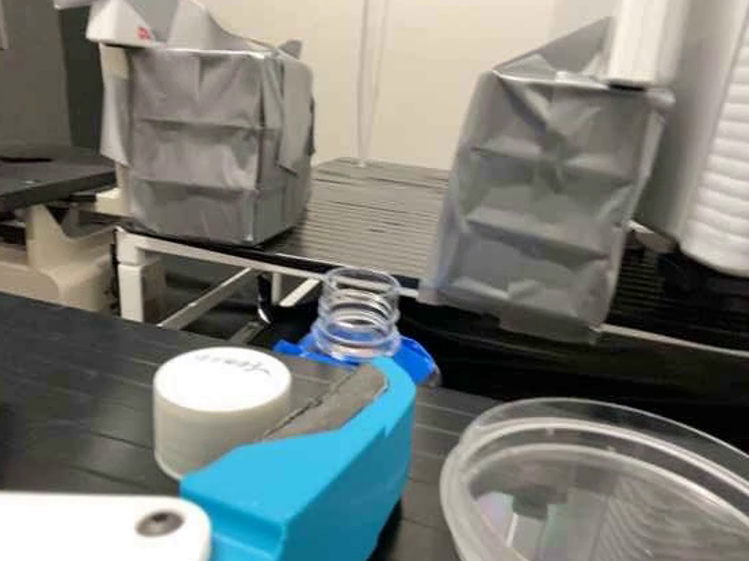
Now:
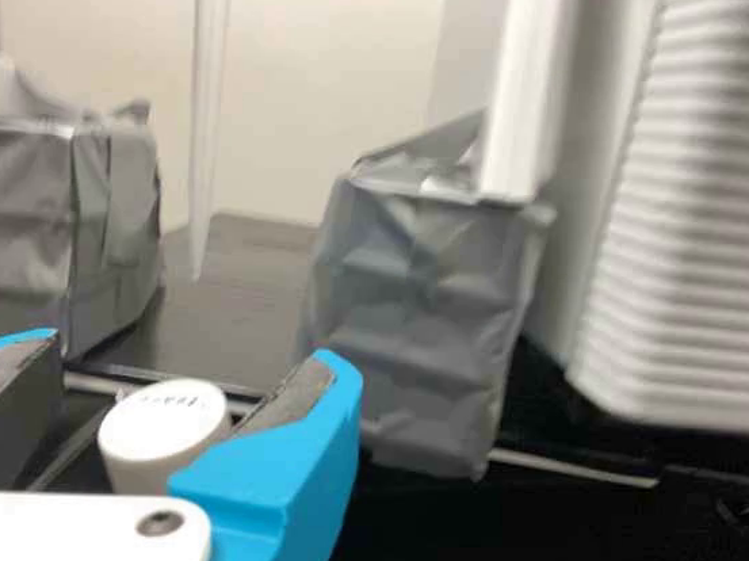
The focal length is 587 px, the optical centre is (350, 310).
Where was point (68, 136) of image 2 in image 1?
[260, 56]
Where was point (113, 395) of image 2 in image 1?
[283, 276]
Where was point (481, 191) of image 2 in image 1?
[609, 77]
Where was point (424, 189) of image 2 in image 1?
[559, 78]
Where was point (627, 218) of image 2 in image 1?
[742, 99]
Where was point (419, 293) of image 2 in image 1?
[549, 173]
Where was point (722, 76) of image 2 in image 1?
out of view
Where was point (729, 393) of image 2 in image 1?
out of view
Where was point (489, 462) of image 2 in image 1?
[602, 332]
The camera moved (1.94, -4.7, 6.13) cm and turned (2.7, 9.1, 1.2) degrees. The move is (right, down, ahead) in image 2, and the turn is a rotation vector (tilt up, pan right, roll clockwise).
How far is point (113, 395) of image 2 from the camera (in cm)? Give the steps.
In image 1: (283, 276)
Lens distortion: small
Corrected for the turn = (283, 276) rotated by (-2.7, -9.1, -1.2) degrees = (186, 306)
Shift in y = 306 - 395 = -89 px
Pixels from centre = 306 - 310 = -4 px
Depth = (focal length · move down - pixels from centre · move ahead) / shift = (587 · (-4.7) - (-4) · 6.13) / (-89) = (-2758.9 - (-24.52)) / (-89) = -2734.38 / (-89) = 30.7 cm
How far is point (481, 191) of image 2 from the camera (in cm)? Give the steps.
In image 1: (609, 77)
Lens distortion: small
Corrected for the turn = (609, 77) rotated by (-2.7, -9.1, -1.2) degrees = (497, 116)
Shift in y = 116 - 191 = -75 px
Pixels from centre = 116 - 310 = -194 px
Depth = (focal length · move down - pixels from centre · move ahead) / shift = (587 · (-4.7) - (-194) · 6.13) / (-75) = (-2758.9 - (-1189.22)) / (-75) = -1569.68 / (-75) = 20.9 cm
